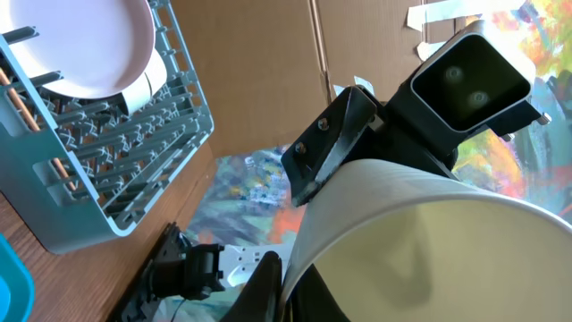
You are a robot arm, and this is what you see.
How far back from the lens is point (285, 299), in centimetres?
6.7 centimetres
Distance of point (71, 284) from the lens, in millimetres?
409 millimetres
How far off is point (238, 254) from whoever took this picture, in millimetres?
498 millimetres
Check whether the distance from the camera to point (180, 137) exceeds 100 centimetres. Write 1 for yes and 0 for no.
0
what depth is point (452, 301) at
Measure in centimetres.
10.4 centimetres
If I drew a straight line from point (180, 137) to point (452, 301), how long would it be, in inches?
29.8 inches
